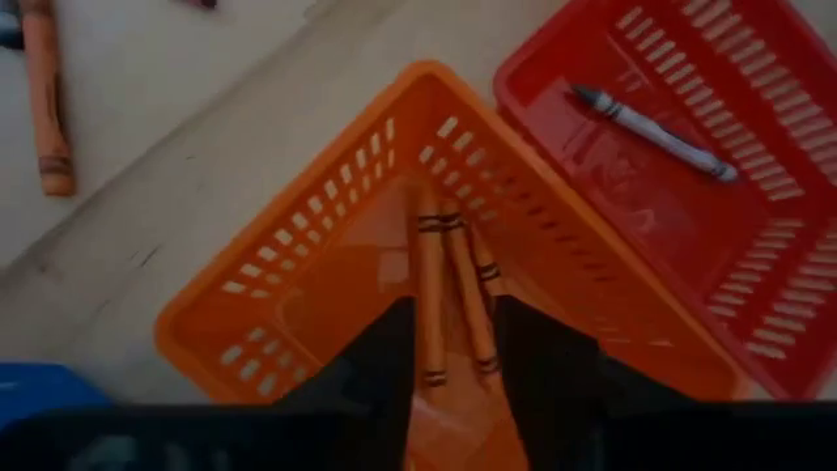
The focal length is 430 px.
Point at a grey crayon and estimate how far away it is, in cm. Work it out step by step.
Position in the image: (649, 134)
Endpoints: (573, 86), (734, 179)
Apparent size = sqrt((734 - 573)^2 + (179 - 86)^2) = 186 px
Physical size: about 9.1 cm
Distance = focal length * physical size / apparent size = 430 * 9.1 / 186 = 21.0 cm
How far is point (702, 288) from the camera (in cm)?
20.1
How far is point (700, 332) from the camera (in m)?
0.138
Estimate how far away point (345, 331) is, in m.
0.174
